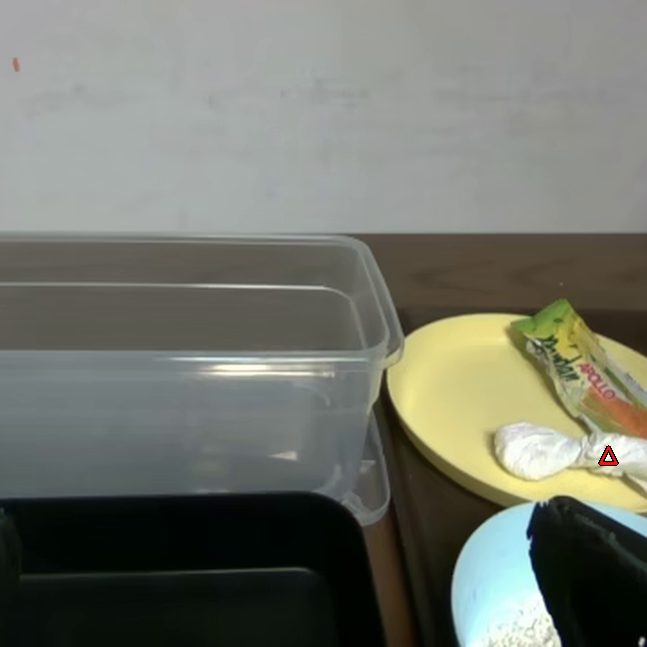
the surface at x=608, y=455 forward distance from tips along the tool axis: 17.6cm.
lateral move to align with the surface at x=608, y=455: 18.0cm to the right.
